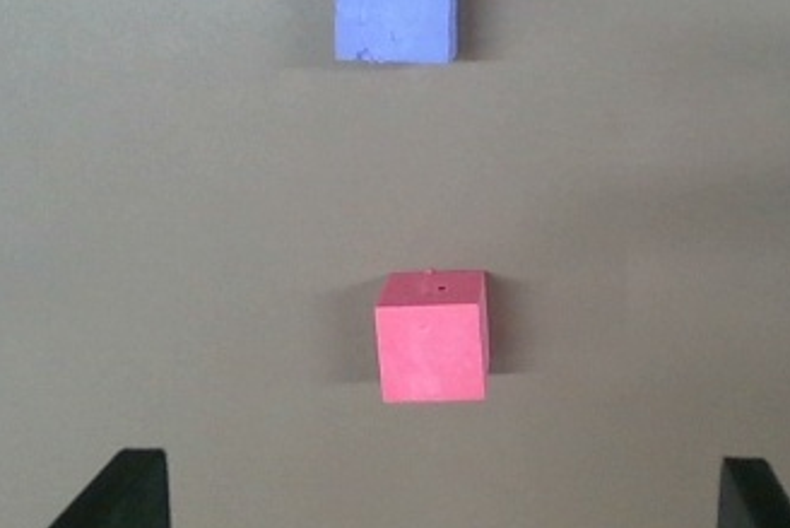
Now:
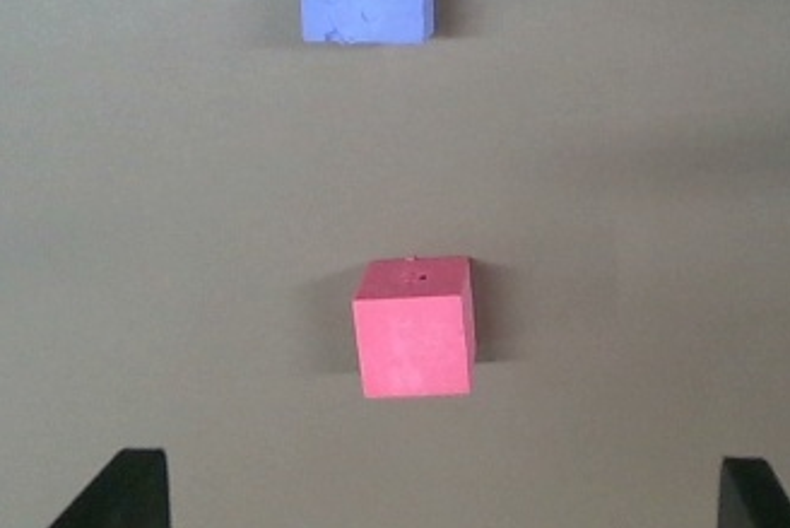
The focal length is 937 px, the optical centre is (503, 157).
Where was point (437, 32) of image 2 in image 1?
[460, 54]
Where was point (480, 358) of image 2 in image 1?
[494, 368]
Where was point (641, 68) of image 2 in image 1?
[652, 92]
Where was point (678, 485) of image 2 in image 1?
[682, 497]
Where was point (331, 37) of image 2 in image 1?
[362, 56]
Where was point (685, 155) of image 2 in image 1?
[692, 175]
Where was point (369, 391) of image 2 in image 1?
[388, 396]
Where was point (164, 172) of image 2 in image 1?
[197, 184]
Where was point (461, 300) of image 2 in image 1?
[478, 310]
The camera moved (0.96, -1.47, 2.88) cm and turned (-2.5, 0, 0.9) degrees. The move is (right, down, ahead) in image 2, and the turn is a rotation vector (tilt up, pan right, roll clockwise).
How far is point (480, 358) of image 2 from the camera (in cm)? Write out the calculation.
Match in image 1: (494, 368)
Lens distortion: small
Corrected for the turn = (494, 368) rotated by (2.5, 0, -0.9) degrees = (497, 326)
Shift in y = 326 - 358 = -32 px
Pixels from centre = 326 - 157 = 169 px
Depth = (focal length * move down - pixels from centre * move ahead) / shift = (937 * (-1.47) - 169 * 2.88) / (-32) = (-1377.39 - 486.72) / (-32) = -1864.11 / (-32) = 58.3 cm
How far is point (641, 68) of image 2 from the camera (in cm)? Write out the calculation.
Match in image 1: (652, 92)
Lens distortion: small
Corrected for the turn = (652, 92) rotated by (2.5, 0, -0.9) degrees = (651, 48)
Shift in y = 48 - 68 = -20 px
Pixels from centre = 48 - 157 = -109 px
Depth = (focal length * move down - pixels from centre * move ahead) / shift = (937 * (-1.47) - (-109) * 2.88) / (-20) = (-1377.39 - (-313.92)) / (-20) = -1063.47 / (-20) = 53.2 cm
